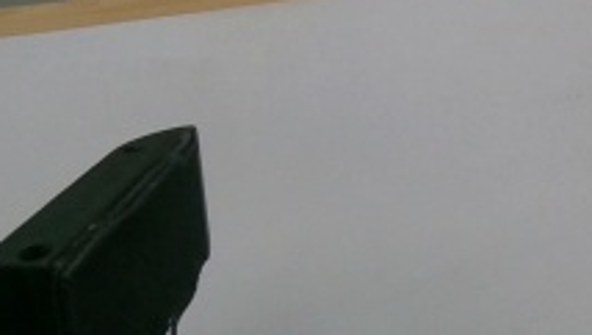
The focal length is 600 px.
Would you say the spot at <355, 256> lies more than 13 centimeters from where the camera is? Yes
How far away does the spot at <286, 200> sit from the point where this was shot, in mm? Roughly 265 millimeters
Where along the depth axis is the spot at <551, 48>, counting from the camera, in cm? Roughly 35.6 centimeters
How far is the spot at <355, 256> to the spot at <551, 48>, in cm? Roughly 21.2 centimeters
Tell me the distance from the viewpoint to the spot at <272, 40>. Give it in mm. Roughly 378 millimeters
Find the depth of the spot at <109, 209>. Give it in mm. Roughly 75 millimeters
